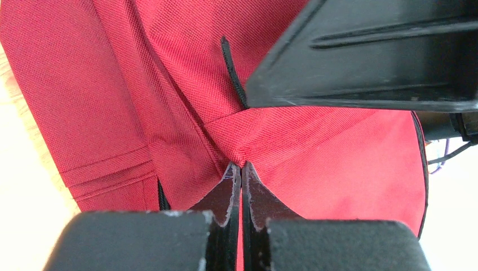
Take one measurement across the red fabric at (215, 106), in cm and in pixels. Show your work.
True span ≈ 34.5 cm
Edge pixels: (23, 93), (412, 120)
Span in pixels = sqrt((412 - 23)^2 + (120 - 93)^2) = 390 px
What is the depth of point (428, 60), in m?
0.081
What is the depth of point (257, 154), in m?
0.140
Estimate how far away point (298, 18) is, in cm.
8.6
